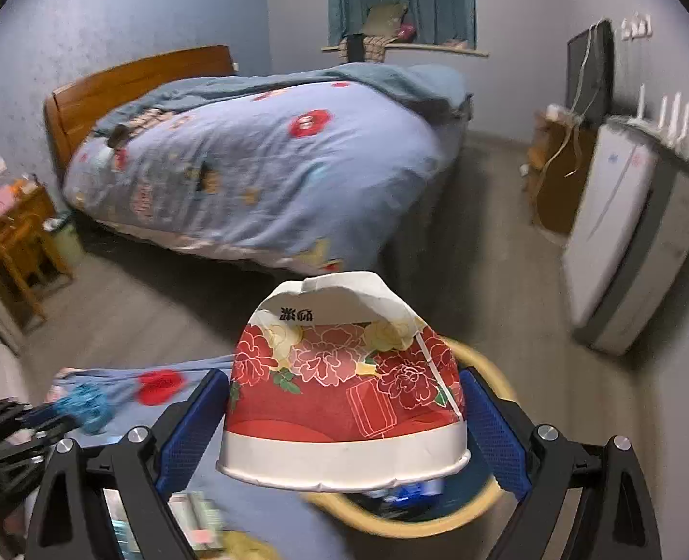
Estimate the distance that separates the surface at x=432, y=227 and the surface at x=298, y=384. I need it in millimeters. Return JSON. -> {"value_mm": 1118}
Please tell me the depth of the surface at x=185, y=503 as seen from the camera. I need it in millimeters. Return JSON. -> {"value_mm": 220}
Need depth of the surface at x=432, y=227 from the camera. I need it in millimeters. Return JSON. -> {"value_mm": 1129}
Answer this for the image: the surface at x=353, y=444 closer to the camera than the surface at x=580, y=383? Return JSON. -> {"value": true}
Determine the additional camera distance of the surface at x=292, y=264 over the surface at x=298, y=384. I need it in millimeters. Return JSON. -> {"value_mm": 331}
